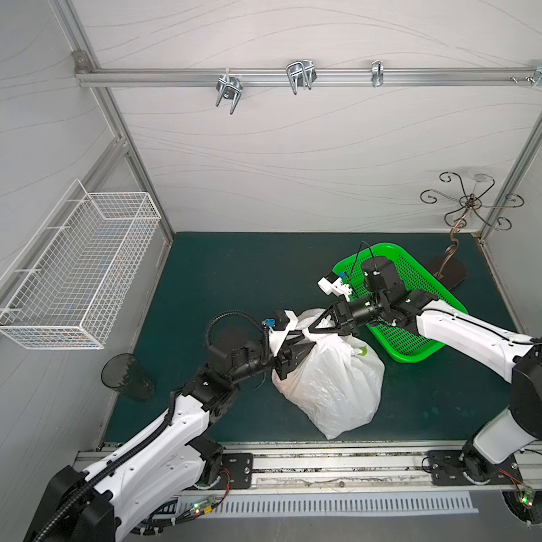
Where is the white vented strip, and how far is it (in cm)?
(468, 503), 71.5 cm
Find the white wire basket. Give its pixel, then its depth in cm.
(65, 288), 69.2 cm
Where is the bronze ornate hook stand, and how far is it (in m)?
(447, 270), 1.072 m
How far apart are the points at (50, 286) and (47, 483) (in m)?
0.392
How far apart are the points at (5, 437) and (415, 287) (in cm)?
101.5
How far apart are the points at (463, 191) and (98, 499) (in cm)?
97.6
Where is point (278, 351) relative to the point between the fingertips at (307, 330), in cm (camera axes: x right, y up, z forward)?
-5.6, -2.8, -6.5
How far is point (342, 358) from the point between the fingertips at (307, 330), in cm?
9.6
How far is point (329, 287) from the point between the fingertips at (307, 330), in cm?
10.7
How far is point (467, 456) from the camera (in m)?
0.668
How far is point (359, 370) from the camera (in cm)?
72.4
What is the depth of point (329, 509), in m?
0.710
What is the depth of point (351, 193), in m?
1.150
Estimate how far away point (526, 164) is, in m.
1.018
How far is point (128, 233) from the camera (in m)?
0.682
